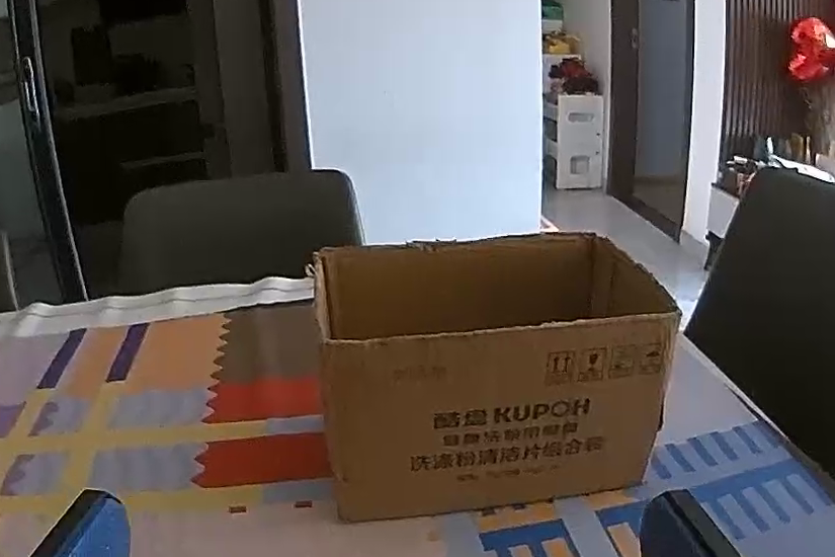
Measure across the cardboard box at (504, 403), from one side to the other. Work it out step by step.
True span ≈ 20.2 cm
Edges: (493, 240), (512, 502)
Span in the image = √((512 - 493)² + (502 - 240)²) = 263 px
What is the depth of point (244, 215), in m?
0.909
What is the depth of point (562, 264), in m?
0.494
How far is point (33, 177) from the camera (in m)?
1.529
